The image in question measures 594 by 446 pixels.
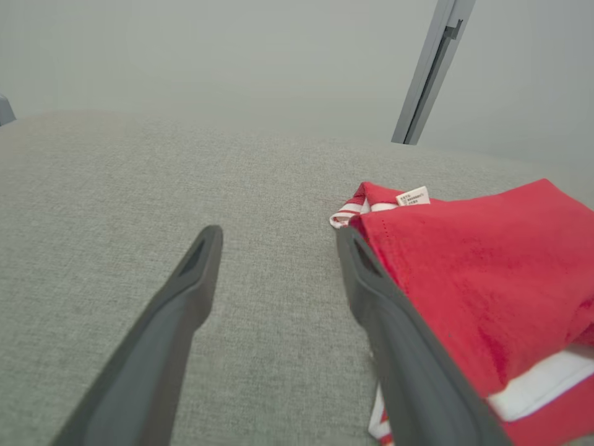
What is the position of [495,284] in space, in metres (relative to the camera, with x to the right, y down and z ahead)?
(0.114, 0.035, 0.175)

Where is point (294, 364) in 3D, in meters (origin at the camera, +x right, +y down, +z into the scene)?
(-0.002, 0.074, 0.161)

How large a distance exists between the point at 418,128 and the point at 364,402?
68.6 cm

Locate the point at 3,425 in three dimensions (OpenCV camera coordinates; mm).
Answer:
(-133, 92, 127)

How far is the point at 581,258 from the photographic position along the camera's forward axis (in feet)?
0.613

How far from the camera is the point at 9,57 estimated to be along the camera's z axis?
2.122 ft

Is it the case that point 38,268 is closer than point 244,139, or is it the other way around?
point 38,268

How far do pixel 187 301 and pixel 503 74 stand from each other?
0.783 metres

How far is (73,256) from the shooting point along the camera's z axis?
195 millimetres

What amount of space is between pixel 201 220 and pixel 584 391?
25.3 centimetres

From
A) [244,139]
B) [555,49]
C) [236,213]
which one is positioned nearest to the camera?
[236,213]

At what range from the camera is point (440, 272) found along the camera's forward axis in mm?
182

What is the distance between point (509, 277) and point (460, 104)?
61.1 cm

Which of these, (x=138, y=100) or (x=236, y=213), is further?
(x=138, y=100)

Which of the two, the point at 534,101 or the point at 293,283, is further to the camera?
the point at 534,101

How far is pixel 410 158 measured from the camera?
362mm

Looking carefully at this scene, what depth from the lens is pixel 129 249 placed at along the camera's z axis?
204 mm

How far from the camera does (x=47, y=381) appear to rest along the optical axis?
142 mm

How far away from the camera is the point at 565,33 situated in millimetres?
559

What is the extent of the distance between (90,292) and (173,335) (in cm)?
14.6

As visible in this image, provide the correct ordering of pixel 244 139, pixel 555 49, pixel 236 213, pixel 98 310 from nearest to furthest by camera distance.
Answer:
pixel 98 310 < pixel 236 213 < pixel 244 139 < pixel 555 49

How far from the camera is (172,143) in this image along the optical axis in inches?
13.19

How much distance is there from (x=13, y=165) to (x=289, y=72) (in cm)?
52.3
